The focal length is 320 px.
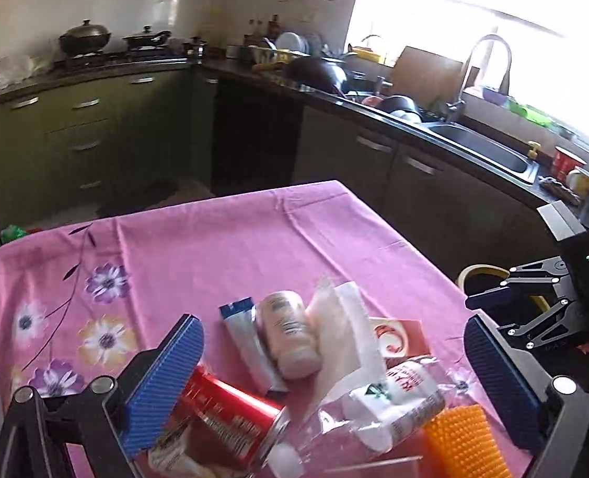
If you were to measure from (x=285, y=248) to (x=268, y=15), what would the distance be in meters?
1.893

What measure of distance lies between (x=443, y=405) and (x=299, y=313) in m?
0.164

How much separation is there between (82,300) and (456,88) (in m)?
1.339

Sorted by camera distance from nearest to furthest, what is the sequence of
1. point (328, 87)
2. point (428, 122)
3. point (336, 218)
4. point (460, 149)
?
point (336, 218) → point (460, 149) → point (428, 122) → point (328, 87)

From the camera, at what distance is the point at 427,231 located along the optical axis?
0.925 m

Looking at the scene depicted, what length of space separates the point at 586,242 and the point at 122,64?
1792mm

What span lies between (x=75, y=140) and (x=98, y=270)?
4.488 feet

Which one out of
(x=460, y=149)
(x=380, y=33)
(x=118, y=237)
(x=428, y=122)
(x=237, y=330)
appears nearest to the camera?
(x=237, y=330)

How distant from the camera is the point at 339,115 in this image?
39.83 inches

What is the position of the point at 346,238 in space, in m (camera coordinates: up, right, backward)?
(0.001, 0.082, -0.508)

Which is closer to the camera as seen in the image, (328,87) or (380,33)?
(328,87)

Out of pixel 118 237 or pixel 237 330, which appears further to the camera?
pixel 118 237

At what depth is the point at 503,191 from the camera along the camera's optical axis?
71.1 centimetres

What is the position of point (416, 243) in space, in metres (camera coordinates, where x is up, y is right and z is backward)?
(-0.017, 0.386, -0.969)

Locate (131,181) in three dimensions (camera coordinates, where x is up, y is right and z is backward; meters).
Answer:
(0.313, -0.934, -1.642)

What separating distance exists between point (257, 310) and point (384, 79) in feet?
4.388

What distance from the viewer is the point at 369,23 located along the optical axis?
1411 mm

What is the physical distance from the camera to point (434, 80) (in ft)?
3.777

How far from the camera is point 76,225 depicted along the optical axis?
1.284 ft

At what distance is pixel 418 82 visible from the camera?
47.71 inches

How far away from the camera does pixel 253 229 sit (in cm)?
48.4

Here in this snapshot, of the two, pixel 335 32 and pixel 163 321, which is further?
pixel 335 32

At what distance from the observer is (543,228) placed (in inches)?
25.76
